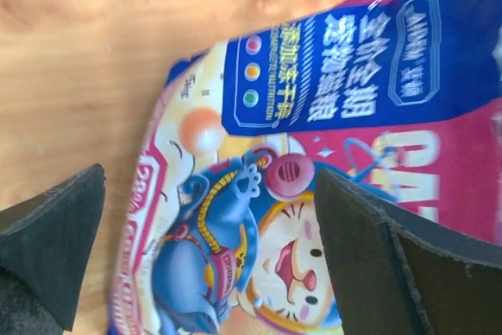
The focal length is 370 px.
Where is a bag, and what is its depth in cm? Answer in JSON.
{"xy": [354, 92], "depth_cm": 24.1}
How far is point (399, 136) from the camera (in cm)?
21.1
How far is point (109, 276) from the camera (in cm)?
34.8
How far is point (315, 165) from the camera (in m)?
0.242
